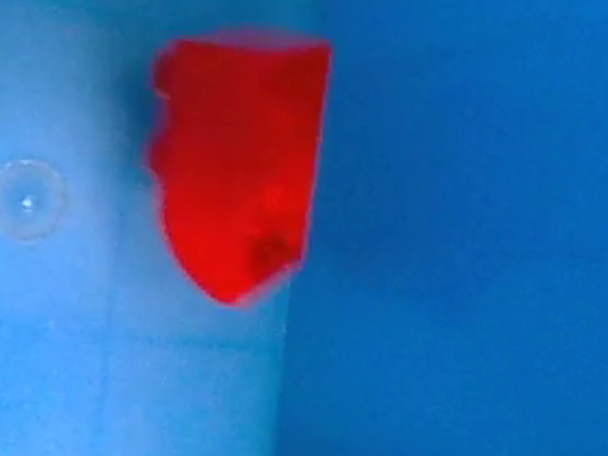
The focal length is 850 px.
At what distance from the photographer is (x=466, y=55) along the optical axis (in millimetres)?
161

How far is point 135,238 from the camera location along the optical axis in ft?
0.592

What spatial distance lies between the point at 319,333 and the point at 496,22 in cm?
7.4

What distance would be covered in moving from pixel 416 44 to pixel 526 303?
5.9 cm

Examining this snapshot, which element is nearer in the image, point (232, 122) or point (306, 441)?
point (232, 122)

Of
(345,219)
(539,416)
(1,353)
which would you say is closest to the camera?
(539,416)

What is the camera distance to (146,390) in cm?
18.1

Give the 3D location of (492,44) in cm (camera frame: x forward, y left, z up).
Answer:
(15.6, -3.3, 3.3)

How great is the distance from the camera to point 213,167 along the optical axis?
15.7 cm

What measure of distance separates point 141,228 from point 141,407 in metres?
0.039

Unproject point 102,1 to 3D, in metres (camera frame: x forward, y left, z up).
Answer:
(0.175, 0.043, 0.048)

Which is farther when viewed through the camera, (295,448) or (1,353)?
(295,448)

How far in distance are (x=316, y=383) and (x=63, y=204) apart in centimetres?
6.7

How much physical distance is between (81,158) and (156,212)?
0.021m

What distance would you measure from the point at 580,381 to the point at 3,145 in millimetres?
115

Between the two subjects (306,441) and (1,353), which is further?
(306,441)

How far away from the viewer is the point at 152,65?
0.181 m

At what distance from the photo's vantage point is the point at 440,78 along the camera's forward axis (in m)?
0.166

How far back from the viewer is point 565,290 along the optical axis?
13.6cm

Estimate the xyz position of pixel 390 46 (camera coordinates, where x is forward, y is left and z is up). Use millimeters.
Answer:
(180, -17, 38)

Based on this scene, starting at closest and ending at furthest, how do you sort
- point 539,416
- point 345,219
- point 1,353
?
point 539,416 < point 1,353 < point 345,219

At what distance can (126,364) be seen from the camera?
0.179m

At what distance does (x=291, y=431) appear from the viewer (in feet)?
0.630
